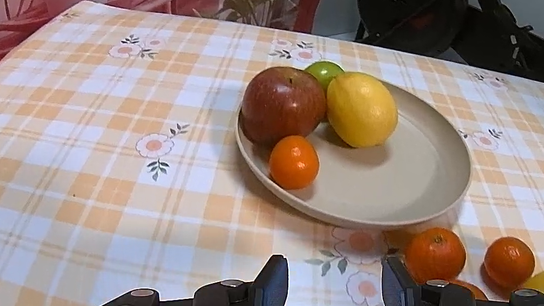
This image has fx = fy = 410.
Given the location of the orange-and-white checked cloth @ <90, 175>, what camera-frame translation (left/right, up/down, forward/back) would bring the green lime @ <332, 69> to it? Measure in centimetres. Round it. left: 18, down: 9 and back: 9
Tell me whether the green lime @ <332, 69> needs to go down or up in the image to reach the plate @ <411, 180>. down
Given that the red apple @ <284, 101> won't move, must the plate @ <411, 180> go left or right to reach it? left
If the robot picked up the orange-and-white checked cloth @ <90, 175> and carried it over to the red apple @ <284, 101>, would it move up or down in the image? up
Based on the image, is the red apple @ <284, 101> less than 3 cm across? no
